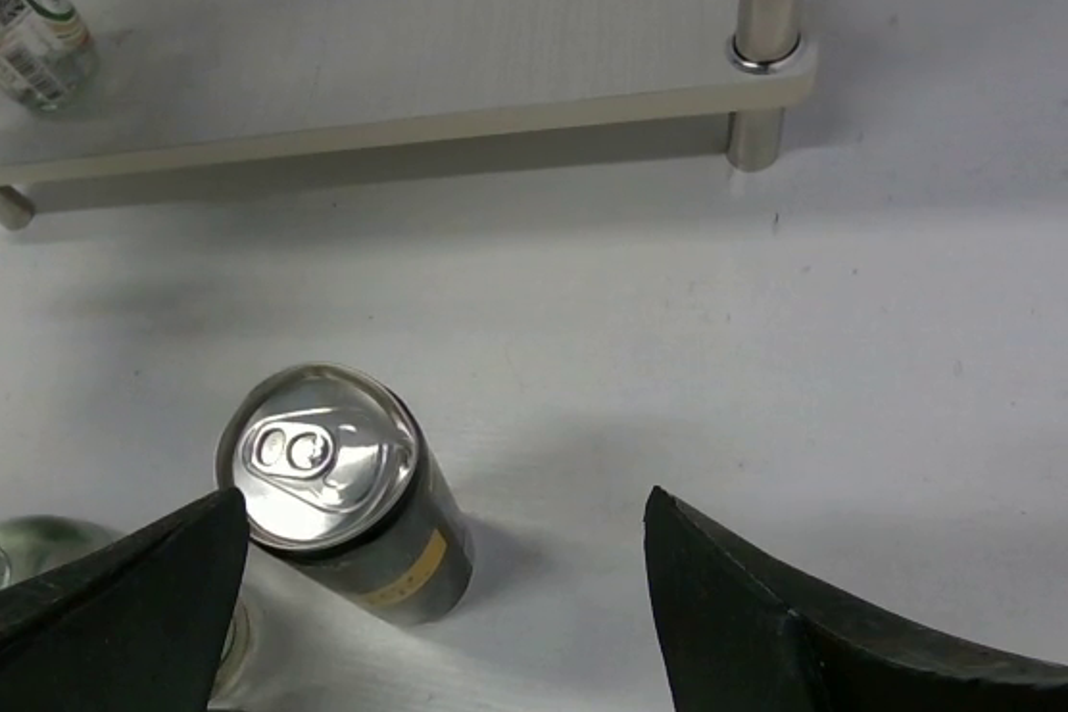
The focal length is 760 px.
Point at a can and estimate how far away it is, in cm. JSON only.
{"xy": [327, 455], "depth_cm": 20.1}
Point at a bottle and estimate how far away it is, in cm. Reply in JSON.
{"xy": [2, 14], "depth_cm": 37.3}
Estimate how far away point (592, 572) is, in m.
0.318
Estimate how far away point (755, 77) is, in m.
0.313
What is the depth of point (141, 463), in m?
0.398
